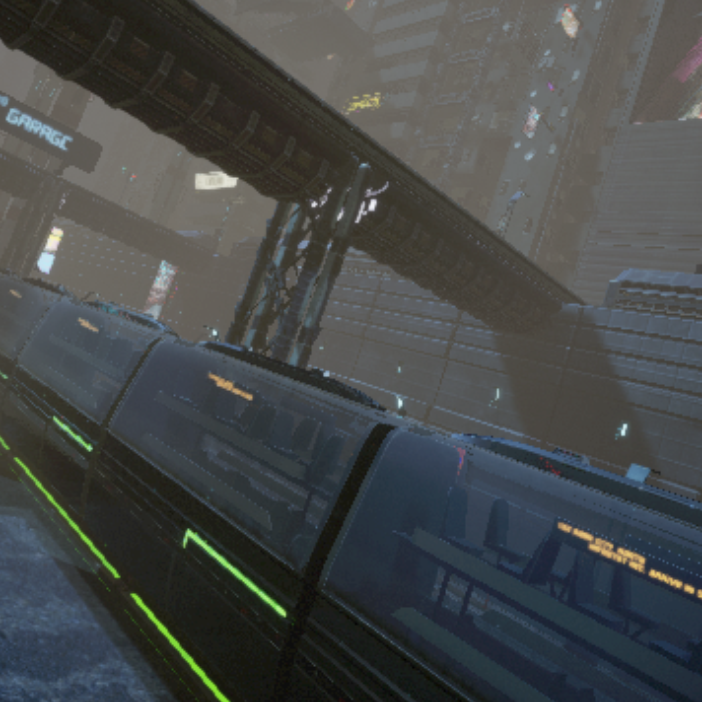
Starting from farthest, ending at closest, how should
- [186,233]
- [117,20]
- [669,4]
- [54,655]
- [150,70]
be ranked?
[186,233] > [669,4] > [150,70] > [117,20] > [54,655]

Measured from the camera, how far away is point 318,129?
1816cm

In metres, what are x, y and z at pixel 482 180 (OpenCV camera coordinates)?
(10.76, -14.37, 51.87)

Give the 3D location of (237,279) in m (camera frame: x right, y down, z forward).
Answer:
(-8.50, -5.51, 46.01)

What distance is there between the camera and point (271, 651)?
33.3ft

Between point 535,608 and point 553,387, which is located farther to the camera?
point 553,387

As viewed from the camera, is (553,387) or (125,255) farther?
(125,255)

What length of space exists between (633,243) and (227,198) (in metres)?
51.9

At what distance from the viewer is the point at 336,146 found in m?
17.8

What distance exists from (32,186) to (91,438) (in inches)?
1187

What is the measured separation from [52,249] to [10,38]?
3066cm

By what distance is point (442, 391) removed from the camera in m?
31.2

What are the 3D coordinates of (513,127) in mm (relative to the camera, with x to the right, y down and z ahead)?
(12679, -17795, 48884)

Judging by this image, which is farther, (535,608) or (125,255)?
(125,255)

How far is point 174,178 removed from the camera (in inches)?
2650

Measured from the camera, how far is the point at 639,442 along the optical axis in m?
24.6

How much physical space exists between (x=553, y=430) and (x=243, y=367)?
14.1 metres

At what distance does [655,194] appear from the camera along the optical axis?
125 feet

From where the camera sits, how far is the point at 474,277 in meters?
23.7

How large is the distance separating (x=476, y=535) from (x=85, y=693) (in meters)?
19.8

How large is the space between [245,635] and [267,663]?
0.65 metres

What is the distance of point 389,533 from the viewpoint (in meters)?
10.5

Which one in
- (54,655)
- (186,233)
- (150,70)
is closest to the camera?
(54,655)
